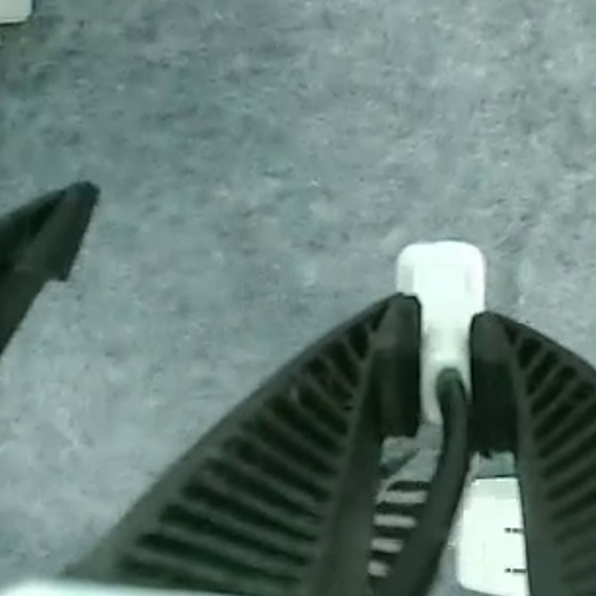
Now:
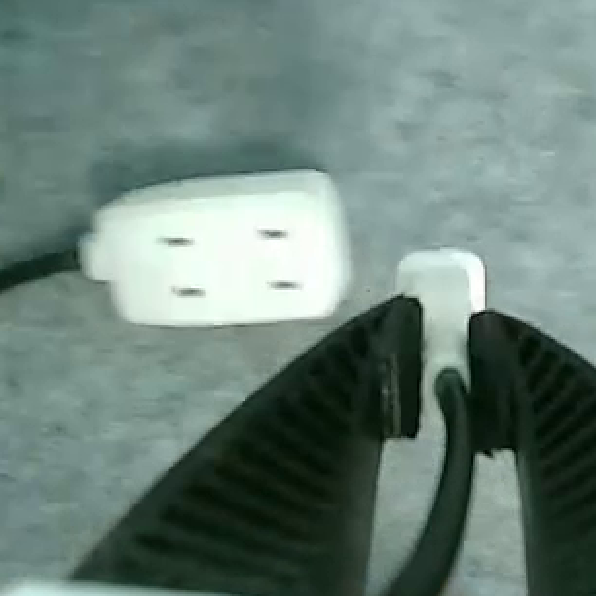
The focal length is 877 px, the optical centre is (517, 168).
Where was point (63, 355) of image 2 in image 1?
out of view
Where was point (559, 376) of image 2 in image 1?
on the gripper
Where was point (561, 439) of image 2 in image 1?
on the gripper
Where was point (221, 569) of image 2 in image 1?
on the gripper
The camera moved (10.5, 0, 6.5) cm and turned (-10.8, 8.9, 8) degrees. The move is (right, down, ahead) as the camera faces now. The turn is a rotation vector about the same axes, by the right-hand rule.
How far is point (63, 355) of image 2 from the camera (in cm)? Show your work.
In image 1: out of view, so can't triangulate
Depth by eye ≈ 21.9 cm
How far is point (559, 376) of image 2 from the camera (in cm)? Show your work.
In image 1: it moves with the camera, so can't triangulate
Depth by eye ≈ 11.4 cm
